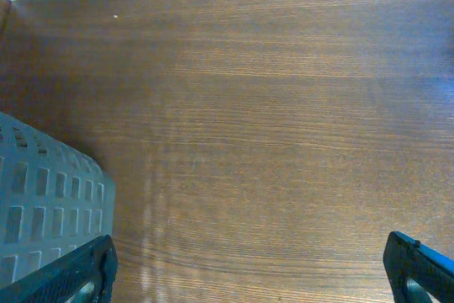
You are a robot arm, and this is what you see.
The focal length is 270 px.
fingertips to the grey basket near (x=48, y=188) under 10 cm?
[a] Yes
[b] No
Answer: b
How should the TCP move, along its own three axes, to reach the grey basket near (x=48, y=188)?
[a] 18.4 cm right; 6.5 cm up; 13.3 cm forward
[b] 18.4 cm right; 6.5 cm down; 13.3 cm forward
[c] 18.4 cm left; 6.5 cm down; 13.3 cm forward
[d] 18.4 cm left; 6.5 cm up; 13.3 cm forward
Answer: c
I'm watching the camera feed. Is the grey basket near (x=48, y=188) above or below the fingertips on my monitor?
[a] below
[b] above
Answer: b
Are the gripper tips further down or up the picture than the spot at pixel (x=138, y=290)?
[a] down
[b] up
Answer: b
